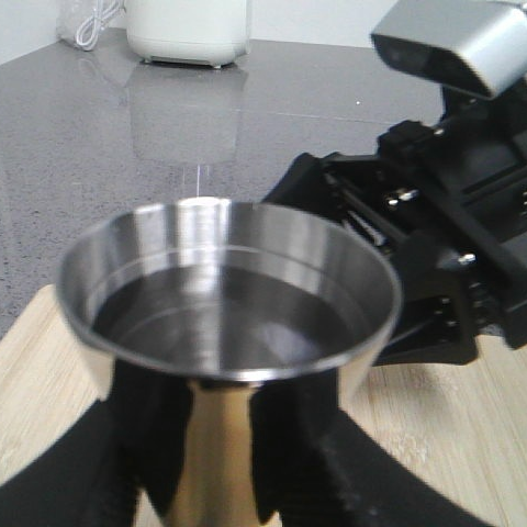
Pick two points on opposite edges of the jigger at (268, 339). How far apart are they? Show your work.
Physical span ≈ 4.3 cm
Opposite edges: (106, 405), (399, 286)
Span in pixels = √((399 - 106)² + (405 - 286)²) = 316 px
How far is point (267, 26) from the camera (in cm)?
118.7
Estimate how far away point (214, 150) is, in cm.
57.1
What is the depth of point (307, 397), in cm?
6.1
